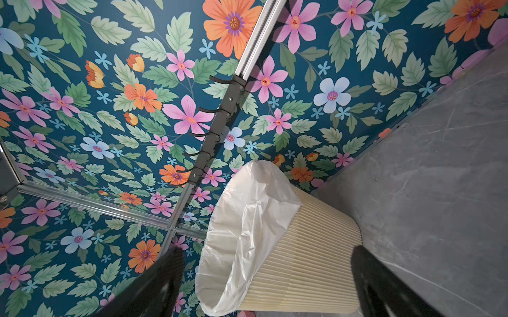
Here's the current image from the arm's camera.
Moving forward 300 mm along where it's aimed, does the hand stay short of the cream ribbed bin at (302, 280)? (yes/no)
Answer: No.
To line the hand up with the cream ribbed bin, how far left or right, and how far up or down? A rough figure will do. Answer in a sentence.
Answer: Pointing the fingers straight at the cream ribbed bin calls for a shift of 66 mm to the right and 225 mm down.
